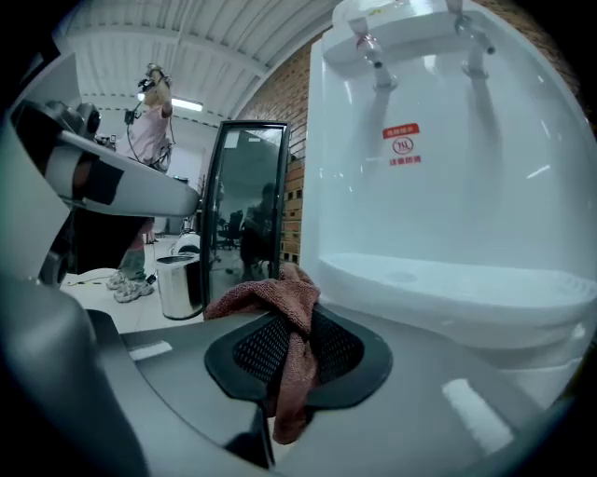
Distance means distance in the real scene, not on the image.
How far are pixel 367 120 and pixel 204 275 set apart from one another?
778 millimetres

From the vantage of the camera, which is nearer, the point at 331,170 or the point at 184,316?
the point at 331,170

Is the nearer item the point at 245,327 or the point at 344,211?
the point at 245,327

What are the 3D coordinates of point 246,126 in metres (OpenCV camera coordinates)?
(-0.284, -0.564, 0.596)

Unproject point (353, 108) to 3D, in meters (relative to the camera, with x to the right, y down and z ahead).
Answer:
(0.060, -0.148, 0.126)

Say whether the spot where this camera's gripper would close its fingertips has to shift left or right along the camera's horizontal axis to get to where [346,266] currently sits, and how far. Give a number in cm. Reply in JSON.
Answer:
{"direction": "right", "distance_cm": 3.7}

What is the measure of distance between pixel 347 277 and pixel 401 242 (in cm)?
6.0

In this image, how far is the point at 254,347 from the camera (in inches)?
2.37

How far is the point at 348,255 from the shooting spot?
119 millimetres

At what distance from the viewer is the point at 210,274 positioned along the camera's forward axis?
596 millimetres

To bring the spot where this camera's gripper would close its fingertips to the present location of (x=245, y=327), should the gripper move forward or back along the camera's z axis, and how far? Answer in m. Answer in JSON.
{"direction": "back", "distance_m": 0.045}

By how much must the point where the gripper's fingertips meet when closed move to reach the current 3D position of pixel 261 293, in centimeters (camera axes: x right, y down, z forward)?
(-1.9, -1.4, -2.1)

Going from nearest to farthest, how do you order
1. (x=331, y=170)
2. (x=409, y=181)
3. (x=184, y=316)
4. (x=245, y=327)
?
(x=245, y=327) → (x=409, y=181) → (x=331, y=170) → (x=184, y=316)

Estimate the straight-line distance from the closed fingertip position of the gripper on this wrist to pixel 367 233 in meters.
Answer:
0.087

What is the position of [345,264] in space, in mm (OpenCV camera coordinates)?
(31, 21, 97)

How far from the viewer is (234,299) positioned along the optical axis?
3.37 inches

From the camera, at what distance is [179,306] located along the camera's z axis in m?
0.537

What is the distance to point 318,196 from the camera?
125mm

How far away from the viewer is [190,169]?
2.709 meters

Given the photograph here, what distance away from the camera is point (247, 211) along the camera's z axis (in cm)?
61.7

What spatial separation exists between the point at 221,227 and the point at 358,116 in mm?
655

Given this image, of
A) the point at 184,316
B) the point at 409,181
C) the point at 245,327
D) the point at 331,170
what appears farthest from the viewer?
the point at 184,316

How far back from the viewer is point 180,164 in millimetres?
2534

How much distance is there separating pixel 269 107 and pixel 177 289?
163.6 centimetres

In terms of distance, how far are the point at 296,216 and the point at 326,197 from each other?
2.112 feet

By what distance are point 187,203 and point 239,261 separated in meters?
0.598

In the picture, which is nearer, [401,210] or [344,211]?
[401,210]
